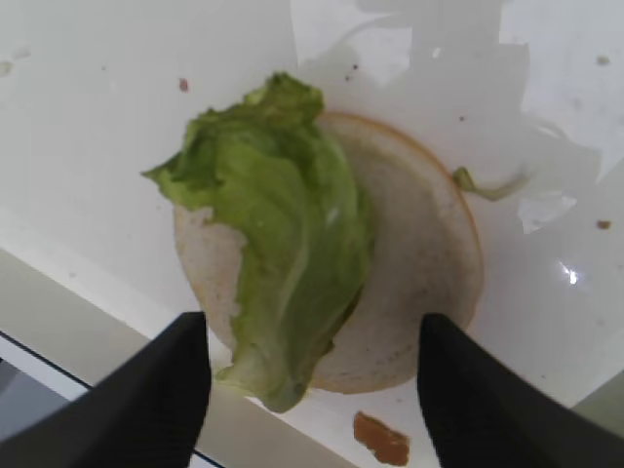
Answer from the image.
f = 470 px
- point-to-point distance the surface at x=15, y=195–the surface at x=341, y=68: 5.1in
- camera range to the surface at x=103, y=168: 6.3in
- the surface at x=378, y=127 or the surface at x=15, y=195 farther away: the surface at x=15, y=195
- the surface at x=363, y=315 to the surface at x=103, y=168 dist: 3.9in
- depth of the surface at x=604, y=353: 5.7in
